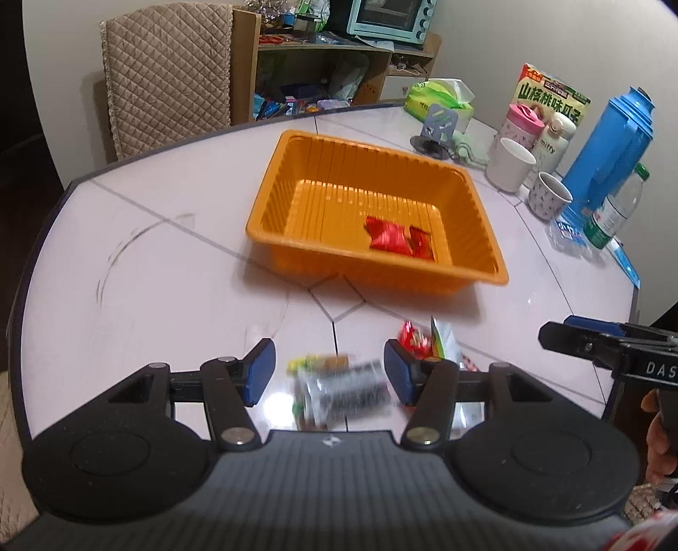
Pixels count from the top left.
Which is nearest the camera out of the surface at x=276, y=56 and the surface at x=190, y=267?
The surface at x=190, y=267 sits closer.
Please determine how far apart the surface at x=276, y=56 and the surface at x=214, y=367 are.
Around 57.3 inches.
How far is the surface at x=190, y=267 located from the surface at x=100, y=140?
Just about 45.1 inches.
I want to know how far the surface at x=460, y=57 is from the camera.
About 43.0 inches from the camera.
